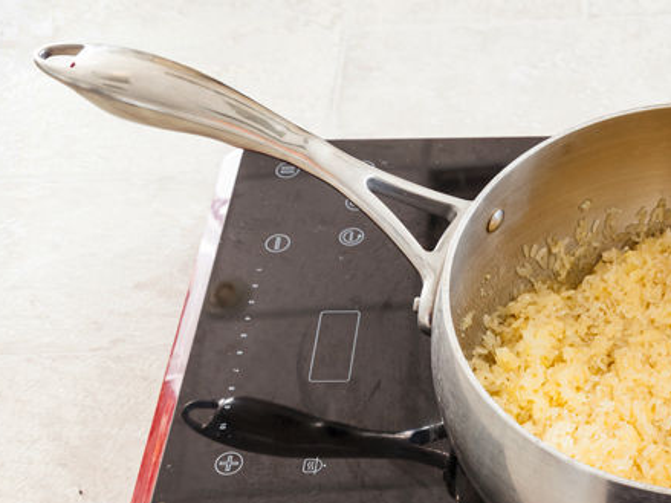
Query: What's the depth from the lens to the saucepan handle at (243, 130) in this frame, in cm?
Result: 63.2 cm, roughly.
